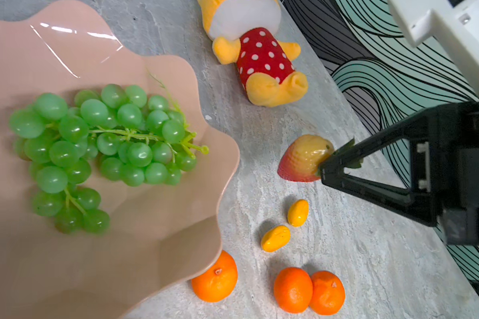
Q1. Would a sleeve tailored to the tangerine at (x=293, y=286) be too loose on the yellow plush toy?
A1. no

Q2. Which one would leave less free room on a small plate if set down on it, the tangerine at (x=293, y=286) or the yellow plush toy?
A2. the yellow plush toy

